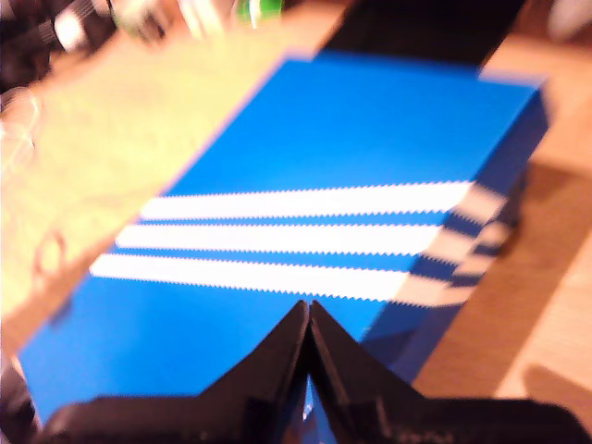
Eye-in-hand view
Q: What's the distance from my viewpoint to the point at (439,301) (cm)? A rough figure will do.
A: 24 centimeters
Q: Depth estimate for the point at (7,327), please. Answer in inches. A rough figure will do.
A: 18 inches
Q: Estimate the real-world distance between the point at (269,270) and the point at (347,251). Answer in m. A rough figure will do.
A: 0.05 meters
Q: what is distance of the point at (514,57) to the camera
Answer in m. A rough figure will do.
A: 0.40 meters
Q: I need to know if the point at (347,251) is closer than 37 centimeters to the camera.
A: yes
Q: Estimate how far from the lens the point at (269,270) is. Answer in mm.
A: 236 millimeters
